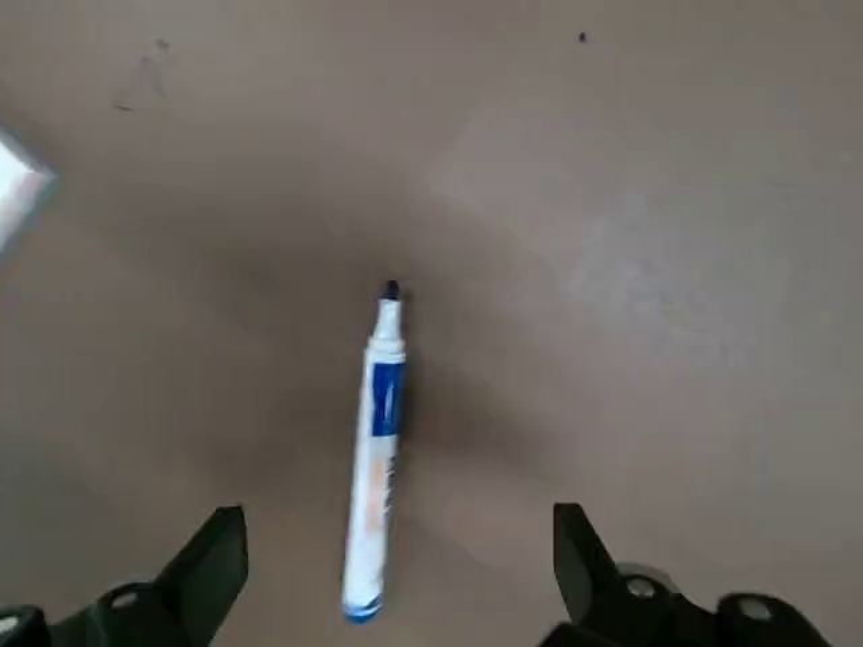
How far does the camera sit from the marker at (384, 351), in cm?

19.4cm

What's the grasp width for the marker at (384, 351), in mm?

15mm

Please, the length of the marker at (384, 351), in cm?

13.6cm

